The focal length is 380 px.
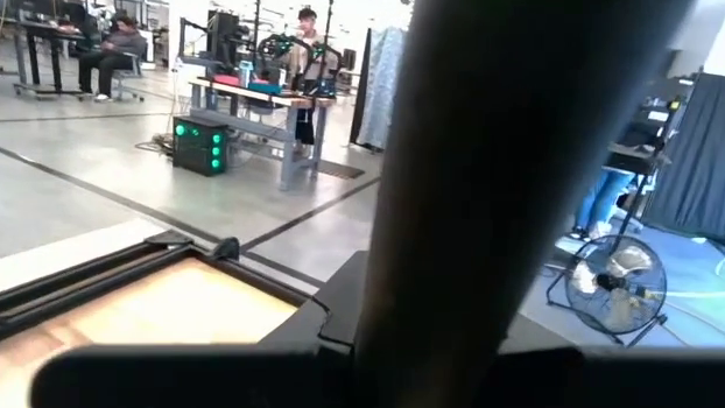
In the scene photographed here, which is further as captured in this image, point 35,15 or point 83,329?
point 35,15

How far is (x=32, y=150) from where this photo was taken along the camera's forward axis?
3214mm

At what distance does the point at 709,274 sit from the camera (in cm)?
322.8

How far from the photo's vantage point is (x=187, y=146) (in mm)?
3434

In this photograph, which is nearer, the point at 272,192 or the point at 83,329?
the point at 83,329

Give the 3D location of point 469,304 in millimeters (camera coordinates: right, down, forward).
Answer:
(14, 14, 51)

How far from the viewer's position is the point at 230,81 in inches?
135.19

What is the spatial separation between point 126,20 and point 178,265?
5070 mm

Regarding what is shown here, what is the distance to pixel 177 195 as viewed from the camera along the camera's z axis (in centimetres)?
294.8

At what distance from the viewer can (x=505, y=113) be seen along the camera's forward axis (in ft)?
0.138

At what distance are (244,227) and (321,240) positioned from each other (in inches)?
21.62

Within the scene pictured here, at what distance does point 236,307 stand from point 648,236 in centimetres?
455.7

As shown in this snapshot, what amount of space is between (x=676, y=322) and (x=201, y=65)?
170.63 inches

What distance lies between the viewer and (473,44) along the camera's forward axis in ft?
0.133

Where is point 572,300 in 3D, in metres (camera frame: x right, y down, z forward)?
(1.277, 0.584, 2.303)

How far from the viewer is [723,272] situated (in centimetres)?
330.8

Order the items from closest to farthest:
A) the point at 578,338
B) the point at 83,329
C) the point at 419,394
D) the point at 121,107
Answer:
the point at 419,394
the point at 83,329
the point at 578,338
the point at 121,107
